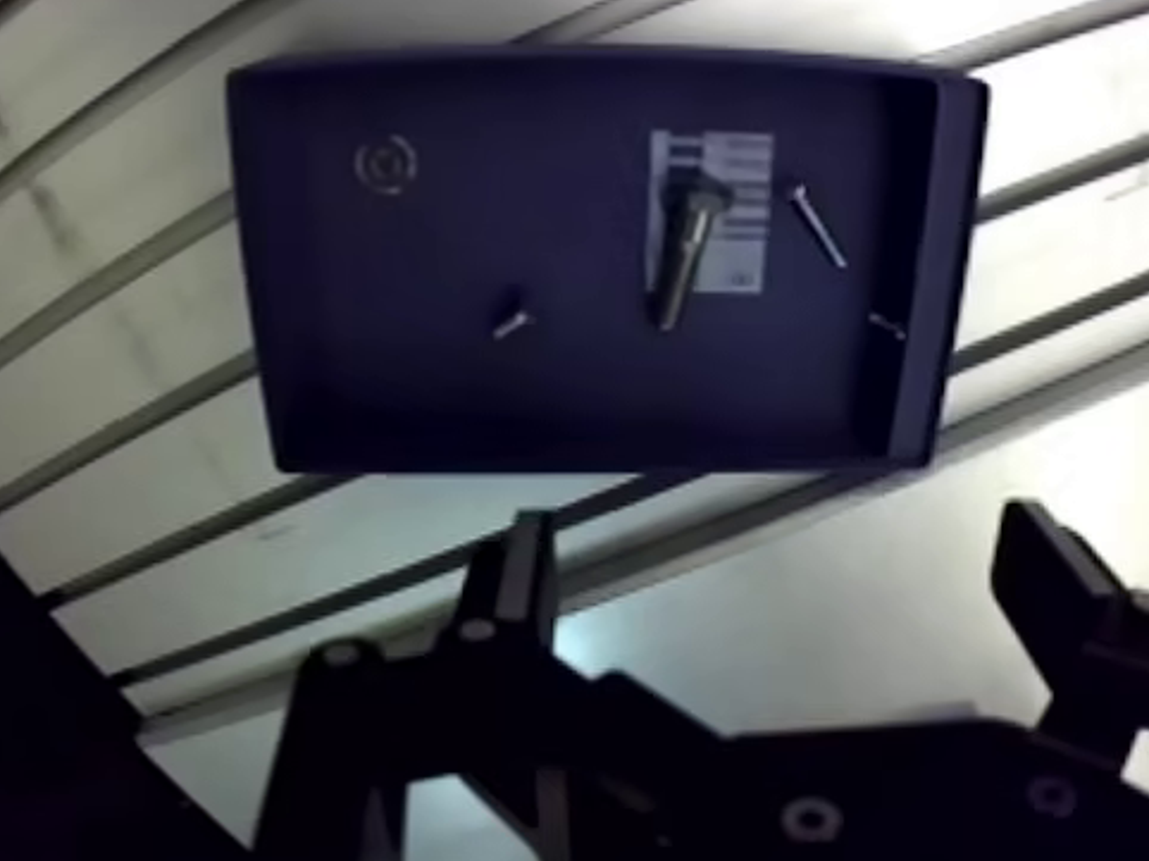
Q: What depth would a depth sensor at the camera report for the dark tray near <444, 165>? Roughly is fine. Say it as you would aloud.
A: two hundred fifty-eight millimetres
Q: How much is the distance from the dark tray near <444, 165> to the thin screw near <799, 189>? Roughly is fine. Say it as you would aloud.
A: one hundred five millimetres
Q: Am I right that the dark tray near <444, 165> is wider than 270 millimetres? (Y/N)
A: N
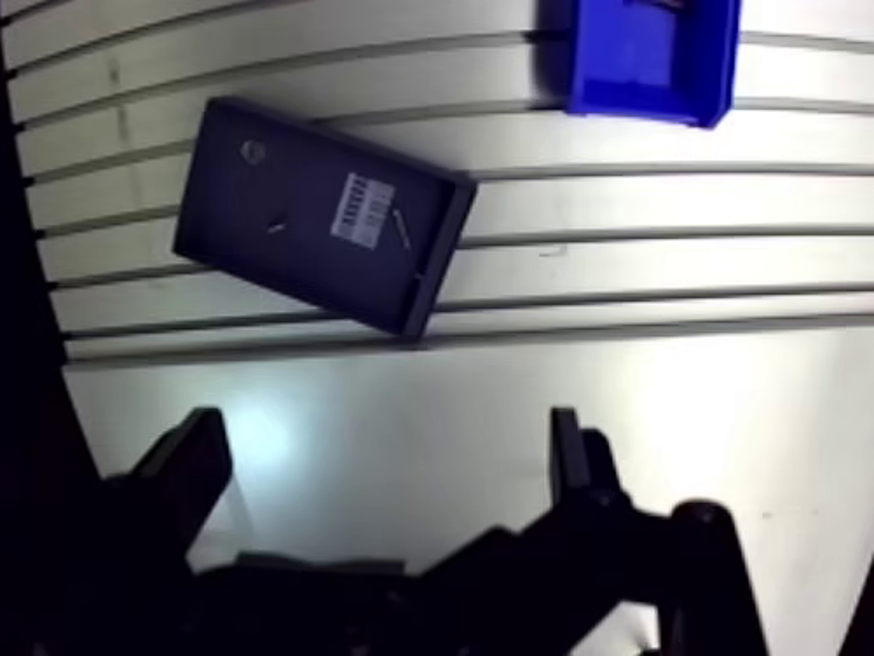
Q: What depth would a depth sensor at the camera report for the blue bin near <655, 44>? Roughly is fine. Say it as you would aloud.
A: four hundred thirty-three millimetres
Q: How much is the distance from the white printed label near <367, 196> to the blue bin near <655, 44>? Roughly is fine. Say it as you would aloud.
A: two hundred thirty-seven millimetres
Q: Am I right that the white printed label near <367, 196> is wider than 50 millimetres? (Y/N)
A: N
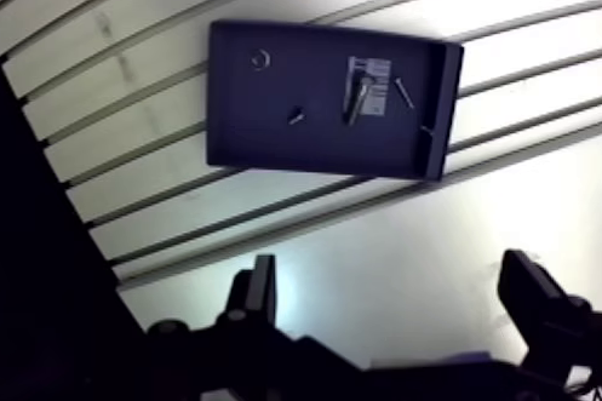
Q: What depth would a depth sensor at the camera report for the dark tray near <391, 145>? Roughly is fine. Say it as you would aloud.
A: four hundred eighteen millimetres
